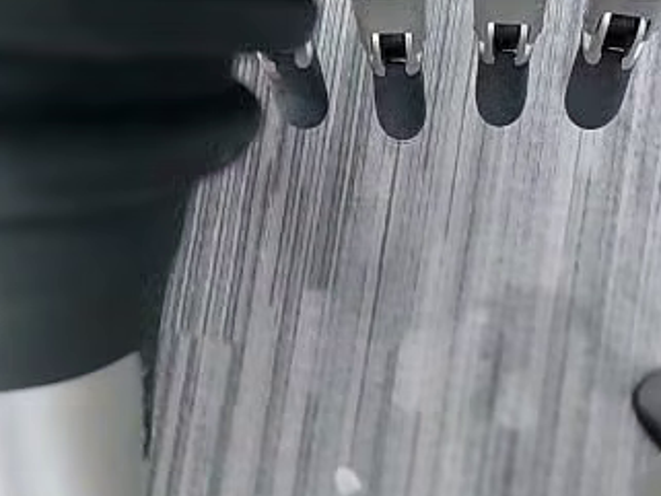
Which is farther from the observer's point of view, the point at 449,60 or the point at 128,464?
the point at 449,60

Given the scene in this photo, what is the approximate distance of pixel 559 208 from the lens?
0.599 metres

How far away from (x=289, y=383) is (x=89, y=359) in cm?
60.1

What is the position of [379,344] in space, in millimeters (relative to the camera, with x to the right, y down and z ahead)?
(48, 95, 631)

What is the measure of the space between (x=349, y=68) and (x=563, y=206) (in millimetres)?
255

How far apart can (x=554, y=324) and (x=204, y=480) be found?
382mm

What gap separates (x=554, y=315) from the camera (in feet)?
1.937

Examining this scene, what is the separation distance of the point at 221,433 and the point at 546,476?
32.1 cm

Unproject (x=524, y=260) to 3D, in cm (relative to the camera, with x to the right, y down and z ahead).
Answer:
(18.2, 1.2, 60.3)

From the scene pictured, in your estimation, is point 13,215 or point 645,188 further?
point 645,188

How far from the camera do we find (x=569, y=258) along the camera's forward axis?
1.943ft

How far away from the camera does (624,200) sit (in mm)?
585

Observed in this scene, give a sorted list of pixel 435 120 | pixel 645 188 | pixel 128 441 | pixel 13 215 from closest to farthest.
pixel 13 215 → pixel 128 441 → pixel 645 188 → pixel 435 120

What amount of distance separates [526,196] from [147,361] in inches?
22.65

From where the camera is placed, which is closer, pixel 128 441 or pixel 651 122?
pixel 128 441

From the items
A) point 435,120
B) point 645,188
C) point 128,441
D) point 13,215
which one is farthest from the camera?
point 435,120

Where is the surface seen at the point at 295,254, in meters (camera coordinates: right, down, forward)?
(-0.036, 0.007, 0.664)

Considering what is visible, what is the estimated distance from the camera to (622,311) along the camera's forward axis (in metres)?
0.575

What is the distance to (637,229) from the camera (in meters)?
0.579

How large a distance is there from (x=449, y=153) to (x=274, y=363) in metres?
0.273

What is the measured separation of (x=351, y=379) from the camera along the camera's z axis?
2.083 feet

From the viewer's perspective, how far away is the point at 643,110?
589 millimetres

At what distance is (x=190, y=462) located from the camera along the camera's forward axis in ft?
2.197
